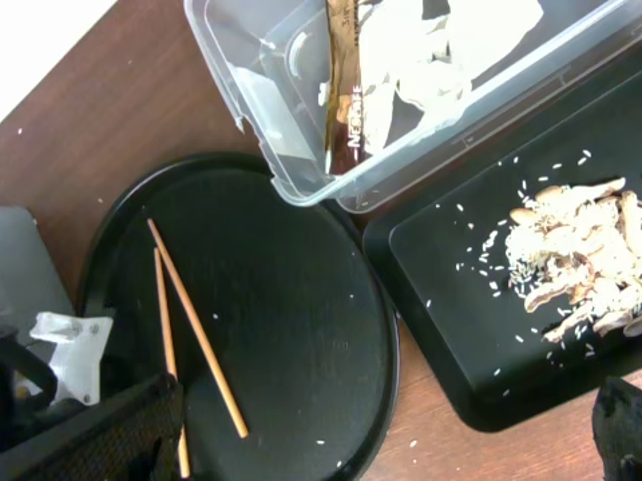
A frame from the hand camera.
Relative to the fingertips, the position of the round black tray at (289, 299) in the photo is higher.
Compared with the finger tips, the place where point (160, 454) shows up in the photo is lower.
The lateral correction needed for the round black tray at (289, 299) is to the left.
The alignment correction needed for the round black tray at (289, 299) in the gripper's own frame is 91 mm to the left and 148 mm down.
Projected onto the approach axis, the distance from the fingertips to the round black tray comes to 273 mm.
